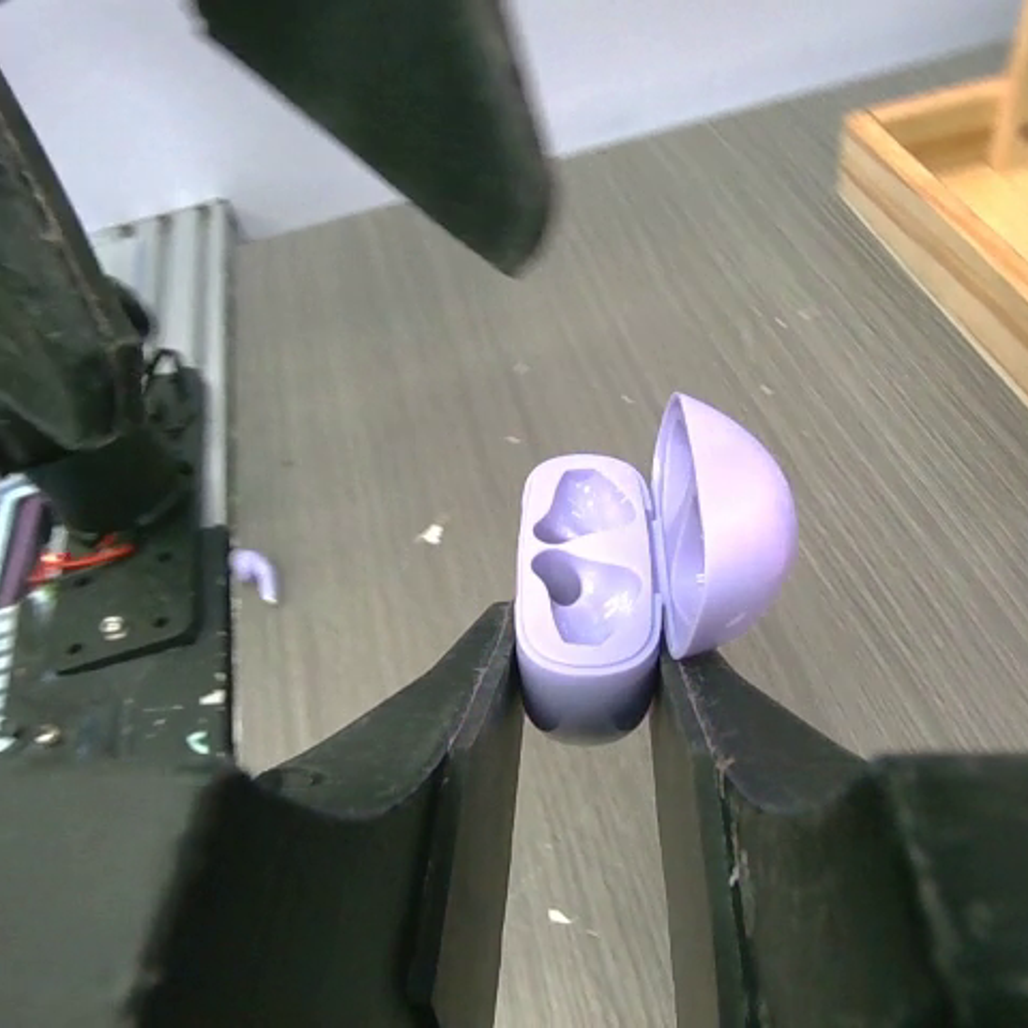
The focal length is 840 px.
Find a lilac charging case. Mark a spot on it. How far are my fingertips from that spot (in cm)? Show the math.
Where the fingertips would meet: at (586, 624), depth ~ 14.9 cm
Lilac charging case: at (637, 566), depth ~ 12.3 cm
Ahead = object depth - fingertip depth = 12.3 - 14.9 = -2.6 cm
Right of the fingertips ~ 0.8 cm
Down from the fingertips ~ -1.2 cm
Straight-line distance = sqrt(ahead**2 + right**2 + down**2) = sqrt((-2.6)**2 + 0.8**2 + (-1.2)**2) = 3.0 cm
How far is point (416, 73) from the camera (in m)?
0.109
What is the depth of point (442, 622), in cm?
37.8
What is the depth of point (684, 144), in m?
0.610
